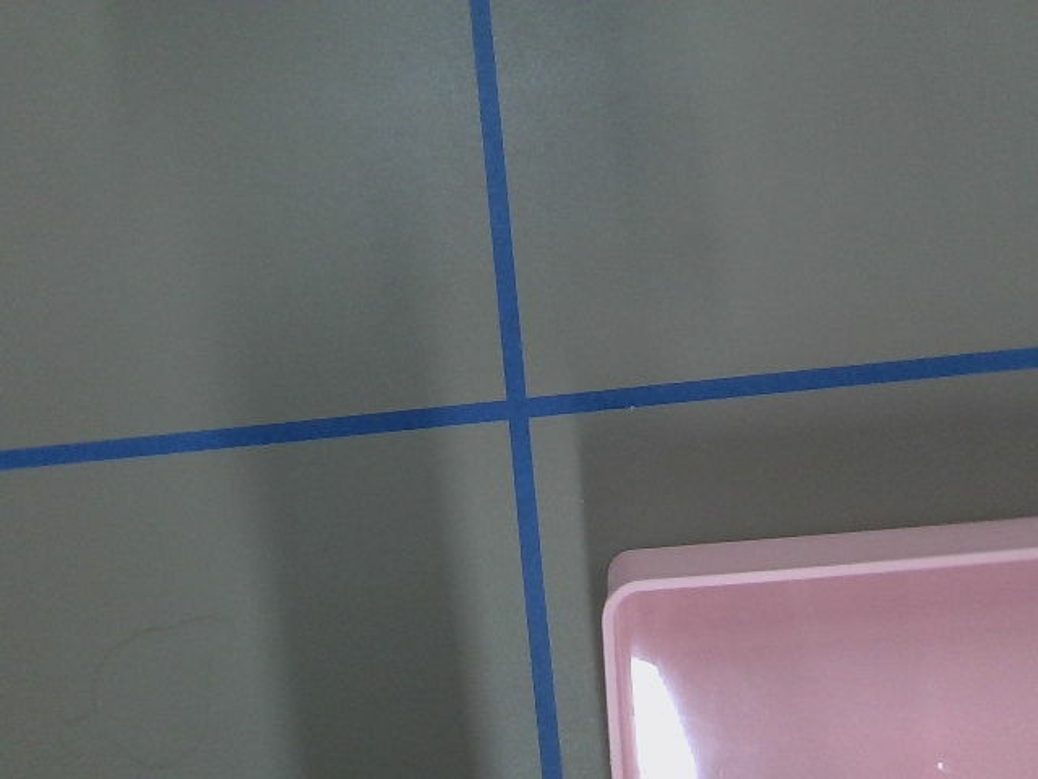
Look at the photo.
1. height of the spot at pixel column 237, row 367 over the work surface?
around 0.0 centimeters
